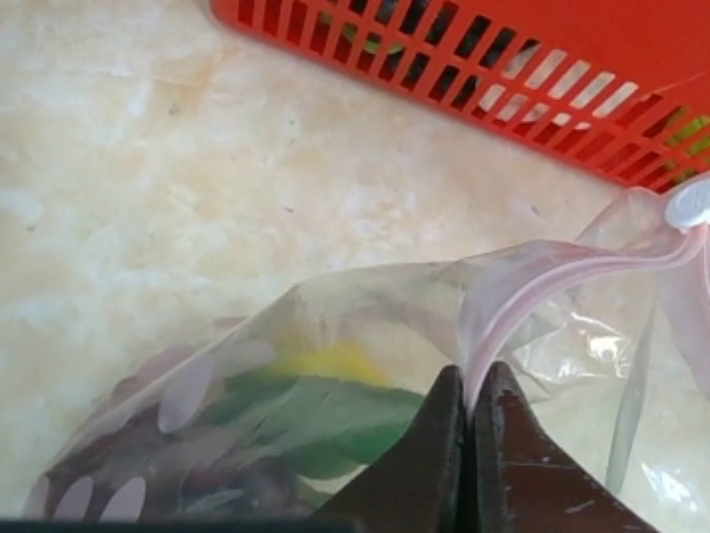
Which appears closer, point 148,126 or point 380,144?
point 148,126

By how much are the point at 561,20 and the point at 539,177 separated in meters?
0.143

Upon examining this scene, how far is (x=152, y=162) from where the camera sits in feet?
1.581

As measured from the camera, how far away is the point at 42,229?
45.3 cm

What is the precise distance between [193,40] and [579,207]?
0.258m

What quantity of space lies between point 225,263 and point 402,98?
0.524 feet

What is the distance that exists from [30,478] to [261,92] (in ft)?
0.797

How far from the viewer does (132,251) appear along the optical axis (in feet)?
1.509

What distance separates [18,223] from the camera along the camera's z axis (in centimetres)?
45.1

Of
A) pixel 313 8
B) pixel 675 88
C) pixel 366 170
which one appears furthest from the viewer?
pixel 366 170

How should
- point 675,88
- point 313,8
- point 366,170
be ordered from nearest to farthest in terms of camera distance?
point 675,88, point 313,8, point 366,170

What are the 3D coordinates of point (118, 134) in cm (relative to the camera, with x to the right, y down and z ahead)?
(-12.5, -7.1, 48.3)

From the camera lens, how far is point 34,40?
1.609 feet

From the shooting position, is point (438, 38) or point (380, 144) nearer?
point (438, 38)

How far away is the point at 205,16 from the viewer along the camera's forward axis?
1.725 ft

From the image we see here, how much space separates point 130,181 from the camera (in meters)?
0.474

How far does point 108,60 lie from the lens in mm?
498

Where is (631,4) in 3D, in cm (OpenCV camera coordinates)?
(13.2, -12.5, 39.6)

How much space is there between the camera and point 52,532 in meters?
0.036

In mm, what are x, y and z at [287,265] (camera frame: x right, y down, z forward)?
(-35, 0, 479)

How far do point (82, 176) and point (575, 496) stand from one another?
1.376 feet

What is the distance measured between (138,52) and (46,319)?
163 millimetres
